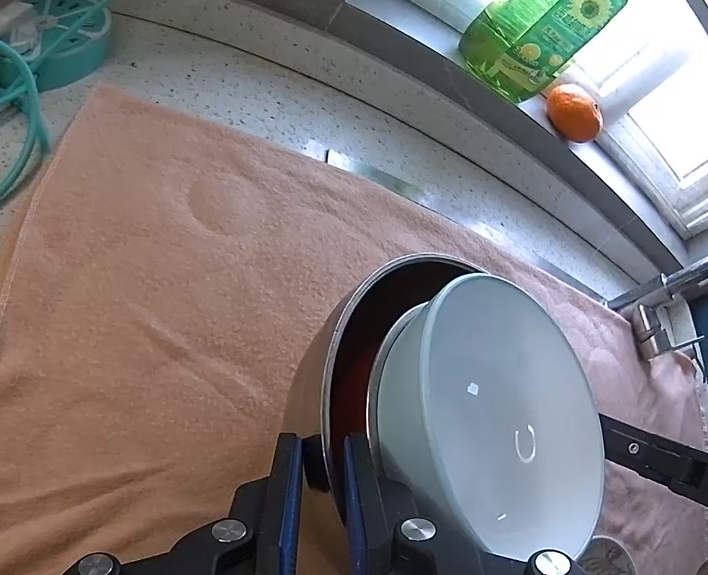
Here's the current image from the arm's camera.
I'm wondering how far the green detergent bottle located at <545, 25> is from the peach towel located at <133, 315>. (in millimetres) Number only.

408

I'm wondering how far the steel bowl located at <332, 351> is from the pale blue bowl located at <488, 415>. (in millimetres) Number only.

62

I'm wondering how far the orange located at <574, 111> is from the teal power strip located at <62, 39>. (in millimetres) Number only.

498

I'm wondering how far the point at <6, 425> is from the point at <395, 180>. (in millimetres) Number only.

338

I'm wondering how far the point at <548, 288> is from the point at <52, 538>. (in millimetres) Number only.

403

I'm wondering how far the point at <213, 16> is from the point at <40, 54>. (in millimetres) Number only.

167

Is the steel bowl located at <332, 351> more in the foreground than the teal power strip located at <62, 39>?

yes

In this picture, how far from the camera is the point at <45, 344>? (in millimetres) Number only.

147

